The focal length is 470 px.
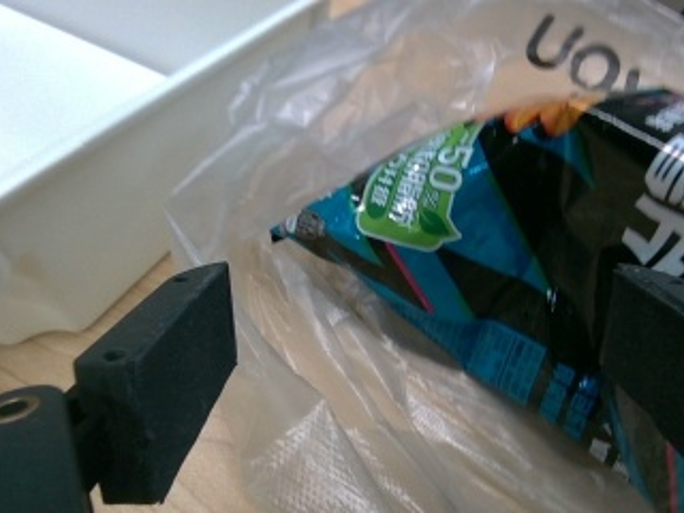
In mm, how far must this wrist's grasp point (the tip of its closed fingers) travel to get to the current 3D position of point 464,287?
56

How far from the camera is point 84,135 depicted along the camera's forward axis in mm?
128

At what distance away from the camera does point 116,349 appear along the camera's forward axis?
6.7cm

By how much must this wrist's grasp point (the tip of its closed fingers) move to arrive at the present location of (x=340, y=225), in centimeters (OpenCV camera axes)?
(-1.8, -2.0, 5.6)

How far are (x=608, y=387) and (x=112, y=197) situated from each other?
16.7 cm

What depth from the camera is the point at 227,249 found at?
0.179 metres

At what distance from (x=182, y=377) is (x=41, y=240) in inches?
3.34

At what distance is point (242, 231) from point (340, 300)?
0.155 feet

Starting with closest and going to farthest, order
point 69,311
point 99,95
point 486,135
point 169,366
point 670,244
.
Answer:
point 169,366
point 670,244
point 486,135
point 69,311
point 99,95

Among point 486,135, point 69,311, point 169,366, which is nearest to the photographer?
point 169,366

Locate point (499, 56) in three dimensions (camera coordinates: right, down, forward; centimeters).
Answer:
(8.5, -10.8, 24.5)

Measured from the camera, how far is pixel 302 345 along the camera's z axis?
0.565ft

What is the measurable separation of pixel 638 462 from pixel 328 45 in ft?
0.523

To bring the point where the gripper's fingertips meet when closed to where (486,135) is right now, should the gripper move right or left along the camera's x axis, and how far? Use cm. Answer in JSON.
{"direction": "right", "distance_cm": 2.8}

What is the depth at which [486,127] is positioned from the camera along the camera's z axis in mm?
145

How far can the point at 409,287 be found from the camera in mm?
167

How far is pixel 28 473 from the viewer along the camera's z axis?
5.0 cm

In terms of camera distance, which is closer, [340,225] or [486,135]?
[486,135]

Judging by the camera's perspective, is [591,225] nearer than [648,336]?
No

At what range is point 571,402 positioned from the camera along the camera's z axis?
0.152m

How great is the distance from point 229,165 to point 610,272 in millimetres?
115

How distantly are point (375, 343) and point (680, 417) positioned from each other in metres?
0.119

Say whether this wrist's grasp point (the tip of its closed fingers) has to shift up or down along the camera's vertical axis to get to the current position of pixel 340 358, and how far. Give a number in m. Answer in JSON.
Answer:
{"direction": "down", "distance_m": 0.029}

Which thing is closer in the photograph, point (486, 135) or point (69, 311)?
point (486, 135)

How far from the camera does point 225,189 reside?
13.9 cm

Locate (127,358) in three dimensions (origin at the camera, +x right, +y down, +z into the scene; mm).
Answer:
(-29, 14, 65)

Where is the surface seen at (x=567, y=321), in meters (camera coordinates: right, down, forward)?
(0.077, 0.022, 0.152)
